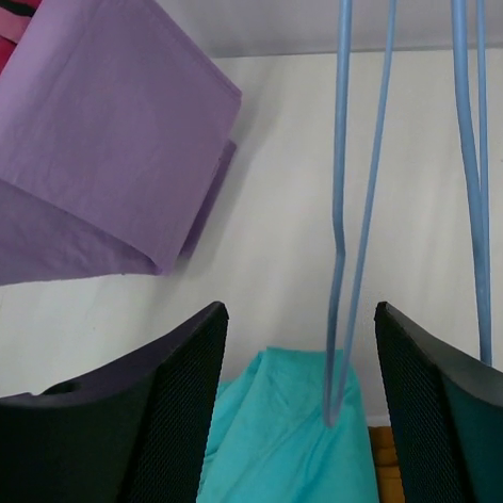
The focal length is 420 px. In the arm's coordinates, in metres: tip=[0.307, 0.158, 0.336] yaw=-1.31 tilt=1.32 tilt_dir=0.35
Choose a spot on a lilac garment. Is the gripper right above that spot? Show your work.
Lilac garment: pixel (95, 146)
Spot straight below the gripper: (402, 393)
Gap right in the image: about -0.227 m
Gap up in the image: about 0.196 m
Image right, in the arm's axes = (cos(yaw), sin(yaw)) = (cos(-1.31), sin(-1.31)) = (0.258, -0.966)
Image up, in the arm's axes = (-sin(yaw), cos(yaw)) = (0.966, 0.258)
Move = gap right * image right + gap up * image up = -0.227 * (0.258, -0.966) + 0.196 * (0.966, 0.258) = (0.131, 0.270) m
New position = tip + move = (0.307, 0.158) + (0.131, 0.270) = (0.438, 0.428) m
Distance to move = sqrt(0.131^2 + 0.270^2) = 0.300 m
Lined up (within 0.02 m)? 0.300 >= 0.02, so no
